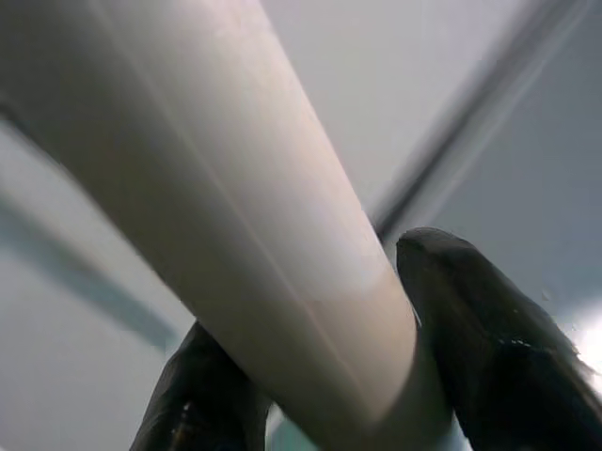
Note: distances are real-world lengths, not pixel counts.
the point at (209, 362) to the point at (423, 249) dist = 44 mm
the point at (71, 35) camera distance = 50 mm
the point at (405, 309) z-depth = 66 mm
